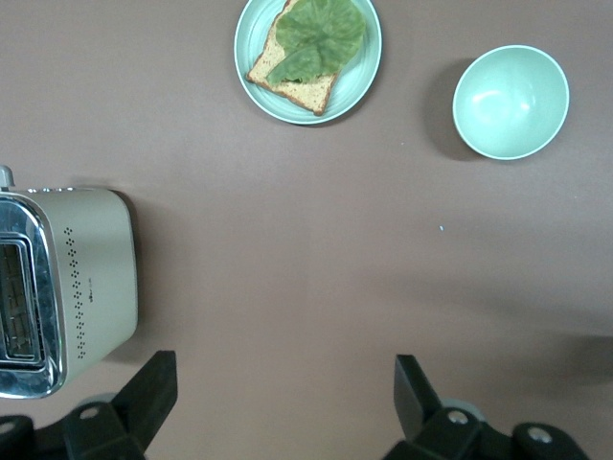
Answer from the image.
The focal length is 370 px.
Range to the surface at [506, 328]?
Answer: 55 cm
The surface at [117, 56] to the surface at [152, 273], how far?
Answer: 33 cm
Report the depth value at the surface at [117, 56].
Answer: 54 cm
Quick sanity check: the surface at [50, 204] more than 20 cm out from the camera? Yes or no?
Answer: yes
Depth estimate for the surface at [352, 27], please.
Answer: 47 cm
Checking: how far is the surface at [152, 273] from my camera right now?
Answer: 59 cm
